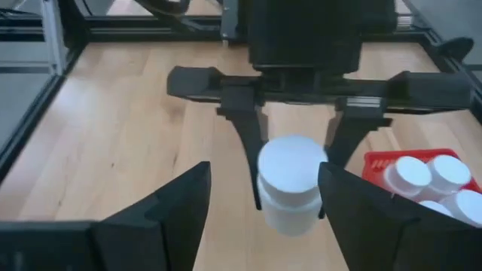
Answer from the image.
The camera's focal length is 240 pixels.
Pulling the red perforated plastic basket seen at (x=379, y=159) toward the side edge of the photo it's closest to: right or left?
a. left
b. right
b

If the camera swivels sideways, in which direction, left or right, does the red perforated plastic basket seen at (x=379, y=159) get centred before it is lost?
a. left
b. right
b

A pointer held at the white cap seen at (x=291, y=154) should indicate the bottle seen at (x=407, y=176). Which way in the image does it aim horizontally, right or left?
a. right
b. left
a

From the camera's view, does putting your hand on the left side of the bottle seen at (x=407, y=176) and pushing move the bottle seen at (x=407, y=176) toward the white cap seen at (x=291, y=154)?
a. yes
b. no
b

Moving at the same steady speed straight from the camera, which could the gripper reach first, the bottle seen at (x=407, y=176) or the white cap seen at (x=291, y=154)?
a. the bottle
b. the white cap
b

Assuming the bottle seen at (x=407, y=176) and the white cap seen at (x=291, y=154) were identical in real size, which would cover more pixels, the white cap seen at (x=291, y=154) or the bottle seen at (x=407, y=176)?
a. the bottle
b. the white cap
b

